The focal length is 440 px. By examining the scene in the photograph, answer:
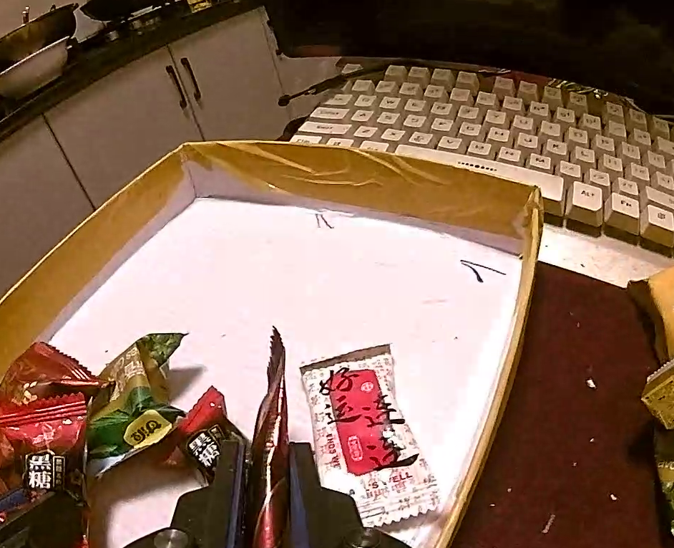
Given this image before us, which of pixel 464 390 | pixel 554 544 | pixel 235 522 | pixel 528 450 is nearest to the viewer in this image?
pixel 235 522

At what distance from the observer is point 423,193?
227 mm

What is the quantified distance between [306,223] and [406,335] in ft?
0.33

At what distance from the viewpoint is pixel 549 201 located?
0.22 metres

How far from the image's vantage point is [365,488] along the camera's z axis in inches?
5.13

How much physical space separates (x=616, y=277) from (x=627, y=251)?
0.02 metres

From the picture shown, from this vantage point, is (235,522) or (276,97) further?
(276,97)

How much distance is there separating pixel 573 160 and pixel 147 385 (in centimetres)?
25.6

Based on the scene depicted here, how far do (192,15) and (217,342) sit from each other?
3.724ft

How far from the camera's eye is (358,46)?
0.35m

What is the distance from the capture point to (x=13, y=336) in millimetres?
193

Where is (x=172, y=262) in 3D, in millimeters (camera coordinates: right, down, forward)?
(-96, -8, 247)

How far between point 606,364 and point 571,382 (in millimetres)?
22

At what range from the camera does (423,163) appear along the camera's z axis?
22.0cm

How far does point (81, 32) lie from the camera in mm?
1067

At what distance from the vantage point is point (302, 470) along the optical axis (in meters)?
0.10

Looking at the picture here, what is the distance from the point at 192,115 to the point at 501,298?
3.576 ft

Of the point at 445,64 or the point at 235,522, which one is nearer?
the point at 235,522

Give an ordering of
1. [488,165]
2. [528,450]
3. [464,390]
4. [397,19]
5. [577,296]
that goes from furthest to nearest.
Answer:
[397,19]
[488,165]
[577,296]
[464,390]
[528,450]

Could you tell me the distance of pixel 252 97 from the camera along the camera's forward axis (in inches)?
49.42

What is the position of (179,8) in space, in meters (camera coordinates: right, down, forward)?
(-0.494, -0.963, 1.284)

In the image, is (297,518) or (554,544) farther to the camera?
(554,544)

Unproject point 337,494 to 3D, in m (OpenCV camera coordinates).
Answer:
(0.001, 0.049, 0.091)
